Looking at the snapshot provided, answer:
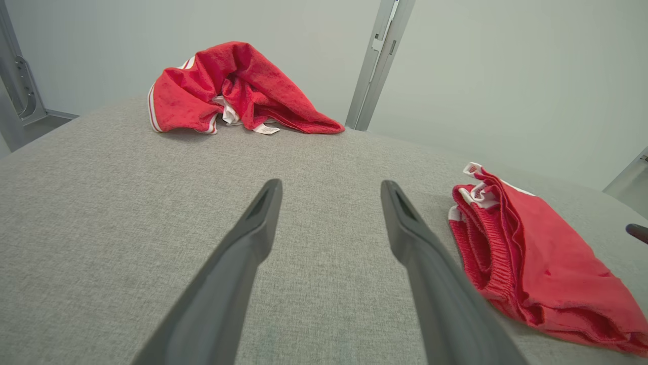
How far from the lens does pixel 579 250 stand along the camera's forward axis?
0.233 m

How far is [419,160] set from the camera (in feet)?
1.287

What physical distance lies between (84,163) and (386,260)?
0.306 meters

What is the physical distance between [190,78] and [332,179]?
0.213 meters

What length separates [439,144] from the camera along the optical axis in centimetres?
78.8

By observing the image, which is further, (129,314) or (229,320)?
(129,314)

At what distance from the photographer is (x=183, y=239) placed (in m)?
0.193

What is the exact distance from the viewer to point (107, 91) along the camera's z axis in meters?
0.719

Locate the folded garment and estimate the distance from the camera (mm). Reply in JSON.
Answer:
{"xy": [536, 259], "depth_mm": 201}

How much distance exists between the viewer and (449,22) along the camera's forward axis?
1.972 feet

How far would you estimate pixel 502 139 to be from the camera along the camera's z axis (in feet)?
2.531

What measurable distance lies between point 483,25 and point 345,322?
2.449 feet

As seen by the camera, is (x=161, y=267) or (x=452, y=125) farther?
(x=452, y=125)

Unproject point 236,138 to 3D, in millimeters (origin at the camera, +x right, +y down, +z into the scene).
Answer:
(-115, -47, 322)

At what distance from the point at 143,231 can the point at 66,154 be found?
0.150 metres

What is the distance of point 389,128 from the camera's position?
30.09 inches

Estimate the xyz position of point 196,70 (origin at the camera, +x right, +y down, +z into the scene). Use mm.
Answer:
(-168, -137, 319)

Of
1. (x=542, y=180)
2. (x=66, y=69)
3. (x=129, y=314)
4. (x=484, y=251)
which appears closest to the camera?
(x=129, y=314)
